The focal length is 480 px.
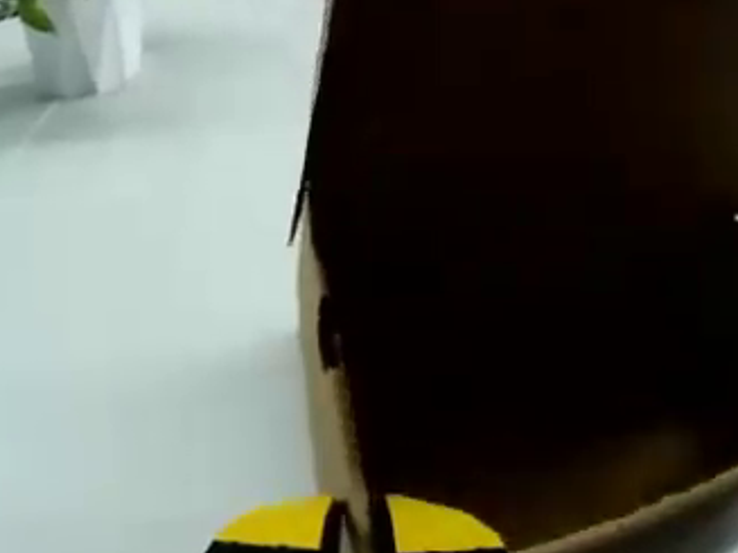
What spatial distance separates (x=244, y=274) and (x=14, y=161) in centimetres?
25.6

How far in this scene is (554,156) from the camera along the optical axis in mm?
203

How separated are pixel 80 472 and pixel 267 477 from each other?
8.8 cm

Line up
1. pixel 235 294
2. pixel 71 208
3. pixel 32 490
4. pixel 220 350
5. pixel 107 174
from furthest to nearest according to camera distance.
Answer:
pixel 107 174 > pixel 71 208 > pixel 235 294 > pixel 220 350 > pixel 32 490

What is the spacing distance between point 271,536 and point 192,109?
1.369 feet

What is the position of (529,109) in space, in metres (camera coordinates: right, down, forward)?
(0.068, -0.071, 0.186)

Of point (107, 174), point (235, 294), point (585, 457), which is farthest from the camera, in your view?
point (107, 174)

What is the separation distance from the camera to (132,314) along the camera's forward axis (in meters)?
0.24

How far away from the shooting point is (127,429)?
195 mm

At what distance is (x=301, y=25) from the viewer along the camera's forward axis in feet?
2.13

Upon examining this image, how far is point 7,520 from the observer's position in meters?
0.15

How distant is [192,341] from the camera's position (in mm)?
238

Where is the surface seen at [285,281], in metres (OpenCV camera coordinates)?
(-0.049, 0.003, 0.280)

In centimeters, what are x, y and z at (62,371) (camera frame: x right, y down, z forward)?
(-15.9, 5.0, 20.8)

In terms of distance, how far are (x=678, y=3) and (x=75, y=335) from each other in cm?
34.0

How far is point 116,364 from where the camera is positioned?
0.717 feet

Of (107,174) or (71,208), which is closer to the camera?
(71,208)

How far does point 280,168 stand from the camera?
0.36m

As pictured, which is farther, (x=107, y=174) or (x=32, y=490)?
(x=107, y=174)

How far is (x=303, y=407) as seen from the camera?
0.726 ft

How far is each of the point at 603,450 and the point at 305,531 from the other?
183mm

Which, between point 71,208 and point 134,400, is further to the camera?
point 71,208

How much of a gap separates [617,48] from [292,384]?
0.714 feet
